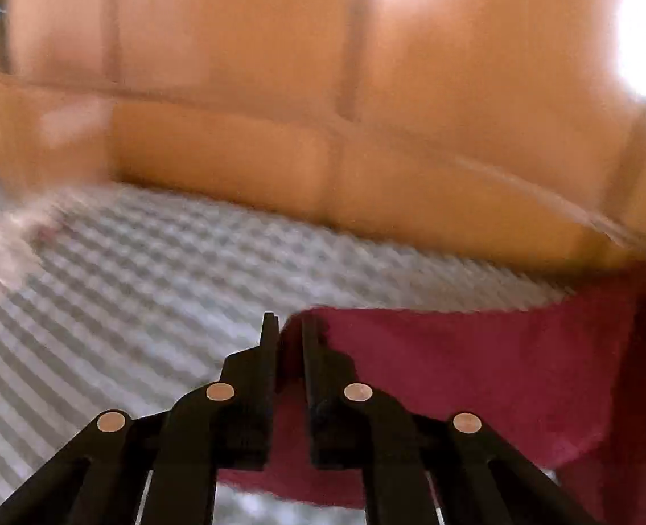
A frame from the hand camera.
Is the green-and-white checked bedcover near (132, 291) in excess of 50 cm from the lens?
no
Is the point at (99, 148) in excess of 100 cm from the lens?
no
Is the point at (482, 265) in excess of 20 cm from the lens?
yes
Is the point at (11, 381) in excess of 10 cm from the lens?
yes
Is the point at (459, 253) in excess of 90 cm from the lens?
no
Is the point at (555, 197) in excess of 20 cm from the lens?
yes
